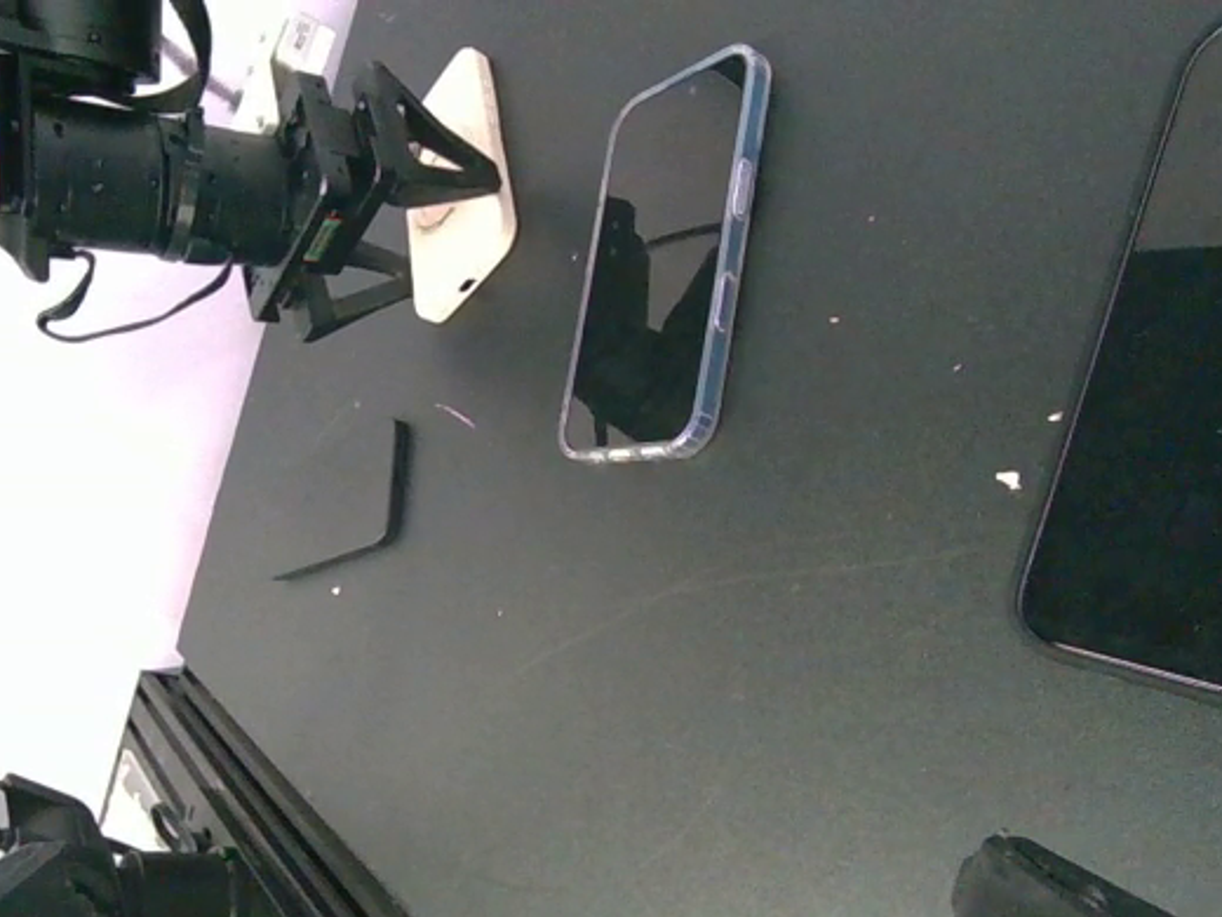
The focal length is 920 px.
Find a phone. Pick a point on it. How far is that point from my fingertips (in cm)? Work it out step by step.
Where the fingertips would meet: pixel (524, 887), depth ≈ 9.6 cm
Phone: pixel (645, 382), depth ≈ 33.6 cm
Ahead = object depth − fingertip depth = 33.6 − 9.6 = 24.0 cm
Right of the fingertips ≈ 5.1 cm
Down from the fingertips ≈ -10.1 cm
Straight-line distance = √(ahead² + right² + down²) = √(24.0² + 5.1² + (-10.1)²) = 26.5 cm
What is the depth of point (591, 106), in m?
0.411
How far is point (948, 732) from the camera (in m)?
0.230
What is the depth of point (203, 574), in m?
0.711
